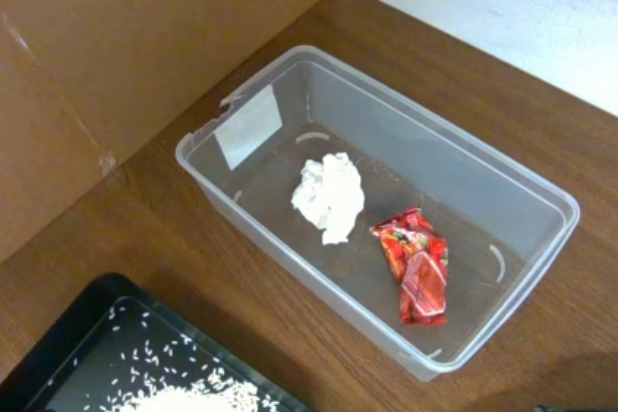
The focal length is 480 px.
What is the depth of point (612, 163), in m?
0.497
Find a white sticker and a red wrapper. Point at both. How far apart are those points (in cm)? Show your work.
White sticker: at (255, 122), depth ≈ 50.7 cm
Red wrapper: at (413, 244), depth ≈ 44.2 cm
Offset across the image ≈ 20.2 cm
Depth offset = 50.7 - 44.2 = 6.5 cm
Total distance = √(offset across the image² + depth offset²) = √(20.2² + 6.5²) = 21.2 cm
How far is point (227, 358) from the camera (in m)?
0.435
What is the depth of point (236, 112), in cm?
47.4
